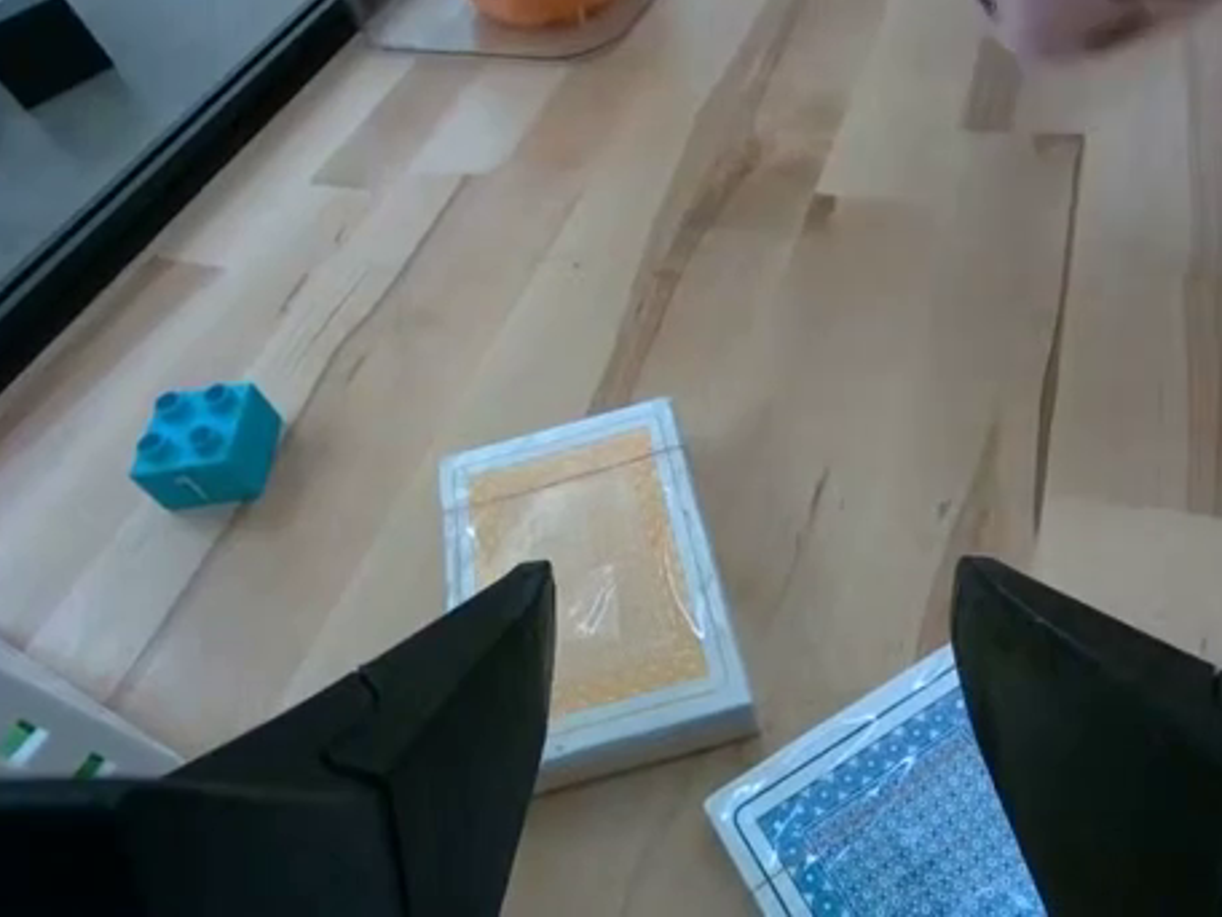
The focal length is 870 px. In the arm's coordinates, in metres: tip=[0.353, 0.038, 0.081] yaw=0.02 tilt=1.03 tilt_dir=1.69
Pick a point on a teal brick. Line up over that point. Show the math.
Teal brick: at (210, 438)
Going straight down, the gripper lands at: (798, 786)
Gap right in the image ≈ -0.163 m
Gap up in the image ≈ 0.106 m
Image right, in the arm's axes = (cos(yaw), sin(yaw)) = (cos(0.02), sin(0.02)) = (1.000, 0.020)
Image up, in the arm's axes = (-sin(yaw), cos(yaw)) = (-0.020, 1.000)
Move = gap right × image right + gap up × image up = -0.163 × (1.000, 0.020) + 0.106 × (-0.020, 1.000) = (-0.165, 0.103) m
Goal = tip + move = (0.353, 0.038) + (-0.165, 0.103) = (0.188, 0.141) m
Length of the move = √((-0.165)² + 0.103²) = 0.195 m
Lined up before moving (within 0.02 m)? 0.195 ≥ 0.02, so no
